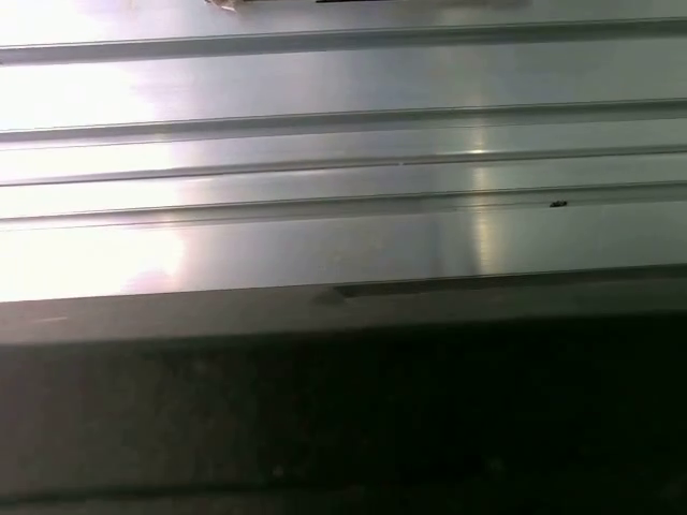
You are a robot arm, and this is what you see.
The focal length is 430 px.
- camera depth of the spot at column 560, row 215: 21.0 cm
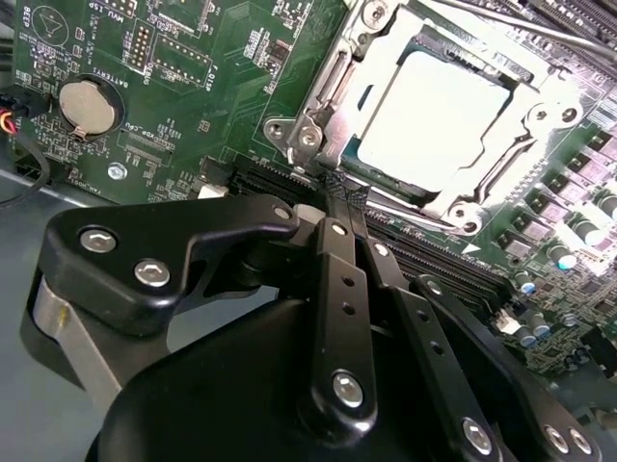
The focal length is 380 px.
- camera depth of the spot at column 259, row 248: 10.5 cm
